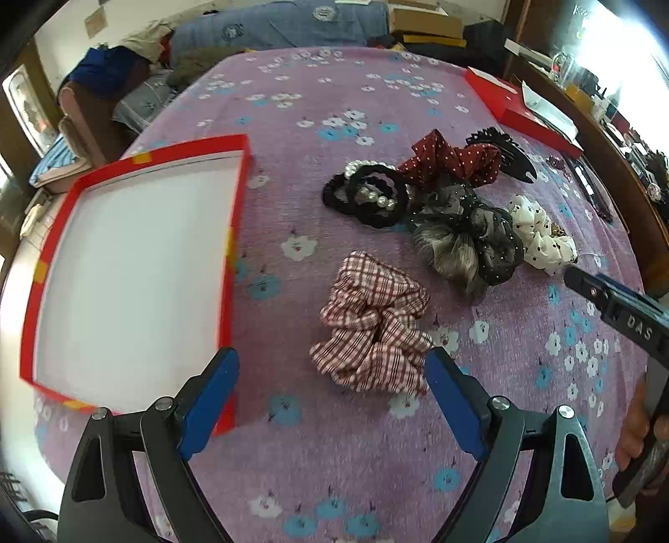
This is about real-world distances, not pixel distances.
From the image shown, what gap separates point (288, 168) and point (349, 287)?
15.1 centimetres

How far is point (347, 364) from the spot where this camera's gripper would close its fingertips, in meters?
0.017

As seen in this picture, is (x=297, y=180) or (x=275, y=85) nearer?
(x=297, y=180)

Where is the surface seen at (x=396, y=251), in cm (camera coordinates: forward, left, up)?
(20.0, -5.0, 2.2)

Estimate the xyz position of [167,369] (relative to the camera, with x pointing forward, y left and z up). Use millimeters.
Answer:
(149, 119, -65)

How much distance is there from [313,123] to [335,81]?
0.513ft

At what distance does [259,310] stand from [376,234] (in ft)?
0.359

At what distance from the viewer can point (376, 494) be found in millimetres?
123

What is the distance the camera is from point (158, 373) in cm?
14.7

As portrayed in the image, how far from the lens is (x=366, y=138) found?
0.264 metres

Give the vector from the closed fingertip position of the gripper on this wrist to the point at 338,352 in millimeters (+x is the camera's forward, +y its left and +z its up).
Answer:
(11, -4, -7)

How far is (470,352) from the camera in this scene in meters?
0.167

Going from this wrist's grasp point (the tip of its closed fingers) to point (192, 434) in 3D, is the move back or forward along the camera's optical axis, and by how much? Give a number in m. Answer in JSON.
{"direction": "back", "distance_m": 0.070}

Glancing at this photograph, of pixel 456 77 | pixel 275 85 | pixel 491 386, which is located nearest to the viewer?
pixel 491 386

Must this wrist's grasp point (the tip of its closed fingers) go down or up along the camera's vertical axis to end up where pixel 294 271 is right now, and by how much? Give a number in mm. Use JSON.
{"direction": "up", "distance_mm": 40}

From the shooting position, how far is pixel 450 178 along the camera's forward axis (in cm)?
17.8

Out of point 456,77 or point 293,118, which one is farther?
point 456,77

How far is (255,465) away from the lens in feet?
0.426

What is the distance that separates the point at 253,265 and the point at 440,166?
16.6 centimetres

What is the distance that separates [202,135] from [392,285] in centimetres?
30.9

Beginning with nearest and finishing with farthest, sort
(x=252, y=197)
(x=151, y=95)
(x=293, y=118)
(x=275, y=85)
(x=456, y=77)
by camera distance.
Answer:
(x=252, y=197) < (x=293, y=118) < (x=275, y=85) < (x=456, y=77) < (x=151, y=95)

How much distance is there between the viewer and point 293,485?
4.91 inches

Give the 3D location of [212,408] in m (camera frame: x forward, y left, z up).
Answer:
(0.078, 0.044, -0.047)

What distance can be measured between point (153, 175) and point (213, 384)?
0.268 m

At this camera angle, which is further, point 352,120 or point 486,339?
point 352,120

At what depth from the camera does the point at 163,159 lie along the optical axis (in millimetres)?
223

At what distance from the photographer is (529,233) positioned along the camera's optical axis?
7.45 inches
